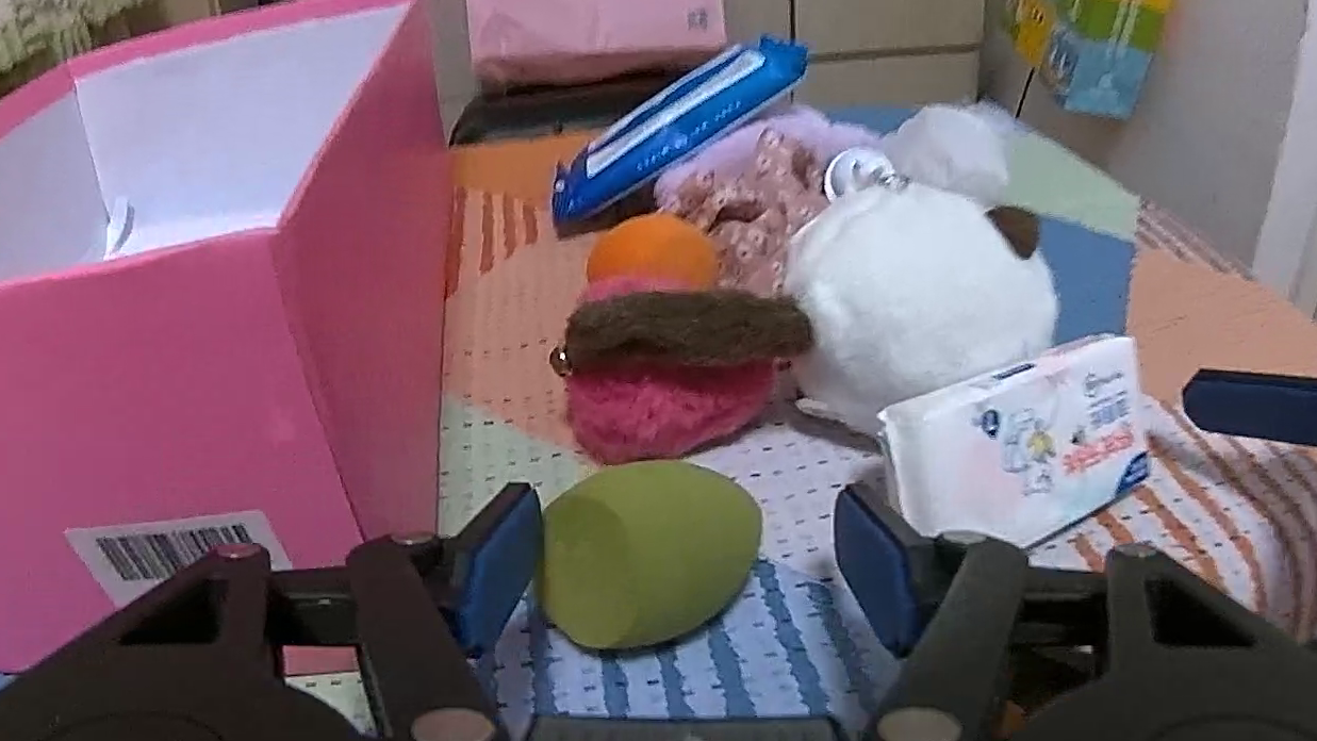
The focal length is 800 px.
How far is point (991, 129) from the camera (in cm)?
29.5
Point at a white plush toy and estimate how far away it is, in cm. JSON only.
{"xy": [917, 307], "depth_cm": 19.7}
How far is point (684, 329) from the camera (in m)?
0.197
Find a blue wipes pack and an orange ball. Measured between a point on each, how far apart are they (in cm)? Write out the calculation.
Blue wipes pack: at (682, 126), depth ~ 33.4 cm
Orange ball: at (652, 252), depth ~ 26.4 cm
Gap across the image ~ 6.1 cm
Depth gap = 33.4 - 26.4 = 7.0 cm
Total distance = sqrt(gap across the image**2 + depth gap**2) = sqrt(6.1**2 + 7.0**2) = 9.3 cm
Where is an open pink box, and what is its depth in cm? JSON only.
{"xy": [138, 391], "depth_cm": 11.0}
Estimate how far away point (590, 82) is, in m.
0.988
